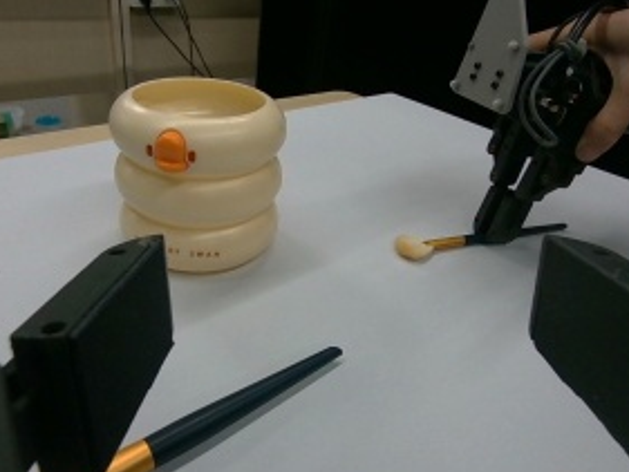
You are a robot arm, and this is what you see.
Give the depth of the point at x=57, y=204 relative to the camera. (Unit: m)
That's 0.353 meters.

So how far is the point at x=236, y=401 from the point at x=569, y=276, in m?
Around 0.166 meters, point to point.

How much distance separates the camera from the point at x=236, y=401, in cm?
Roughly 21.7 centimeters from the viewpoint.

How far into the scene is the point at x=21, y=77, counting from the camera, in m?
That's 1.410 meters.

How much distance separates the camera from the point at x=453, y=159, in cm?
The point at x=453, y=159 sits about 52.5 centimeters away.

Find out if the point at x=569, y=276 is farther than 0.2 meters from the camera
no

